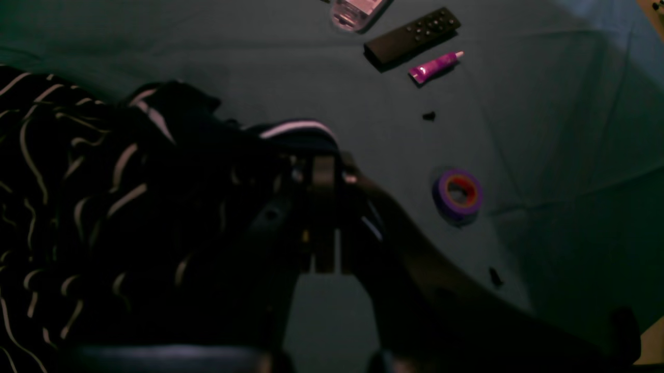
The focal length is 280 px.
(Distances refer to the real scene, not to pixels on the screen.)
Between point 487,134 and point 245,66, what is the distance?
301 millimetres

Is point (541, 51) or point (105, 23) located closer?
point (105, 23)

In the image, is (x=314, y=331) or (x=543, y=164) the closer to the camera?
(x=314, y=331)

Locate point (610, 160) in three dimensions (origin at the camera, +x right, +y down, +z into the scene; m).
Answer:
(0.373, -0.035, 0.377)

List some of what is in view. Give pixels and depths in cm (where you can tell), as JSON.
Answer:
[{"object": "purple tube", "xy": [434, 66], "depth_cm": 36.4}, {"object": "purple tape roll", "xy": [459, 193], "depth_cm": 31.1}, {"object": "shirt", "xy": [78, 207]}, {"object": "black remote", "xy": [412, 34], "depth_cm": 37.4}]

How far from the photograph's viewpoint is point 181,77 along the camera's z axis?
29.3cm

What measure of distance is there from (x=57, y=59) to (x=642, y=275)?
0.672 metres

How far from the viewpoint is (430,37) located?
37.9 centimetres

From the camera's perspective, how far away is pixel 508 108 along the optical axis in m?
0.376

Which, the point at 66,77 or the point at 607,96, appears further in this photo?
the point at 607,96

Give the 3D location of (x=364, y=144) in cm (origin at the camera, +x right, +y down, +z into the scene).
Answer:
(3.5, -4.7, 31.2)

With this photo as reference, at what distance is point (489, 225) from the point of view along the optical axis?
30.8 cm

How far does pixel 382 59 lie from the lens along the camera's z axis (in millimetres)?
349

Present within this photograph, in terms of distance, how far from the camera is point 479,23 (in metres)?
0.423

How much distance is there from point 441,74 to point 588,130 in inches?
8.74

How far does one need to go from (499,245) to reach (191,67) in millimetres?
379

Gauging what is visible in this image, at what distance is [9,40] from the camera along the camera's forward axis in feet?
0.889

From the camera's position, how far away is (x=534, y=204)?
0.330m
